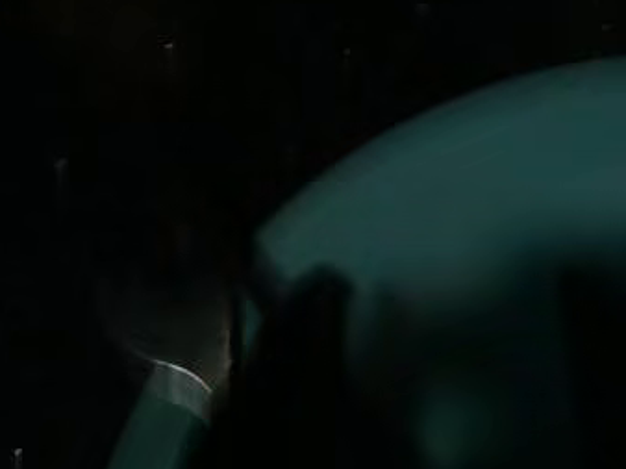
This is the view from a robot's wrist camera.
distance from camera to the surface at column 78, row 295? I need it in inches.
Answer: 7.5
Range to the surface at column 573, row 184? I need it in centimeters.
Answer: 16.4
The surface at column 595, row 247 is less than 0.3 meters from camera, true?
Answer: yes
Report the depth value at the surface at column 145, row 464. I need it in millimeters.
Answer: 143
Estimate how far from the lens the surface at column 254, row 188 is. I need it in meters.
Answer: 0.200
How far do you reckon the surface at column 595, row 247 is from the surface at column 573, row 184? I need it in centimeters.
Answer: 1.5
